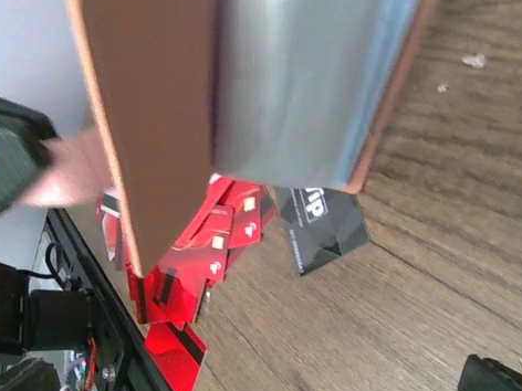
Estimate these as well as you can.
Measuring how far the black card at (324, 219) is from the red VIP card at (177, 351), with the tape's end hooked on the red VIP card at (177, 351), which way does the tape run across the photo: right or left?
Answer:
right
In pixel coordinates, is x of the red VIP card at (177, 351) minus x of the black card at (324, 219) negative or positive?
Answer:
negative
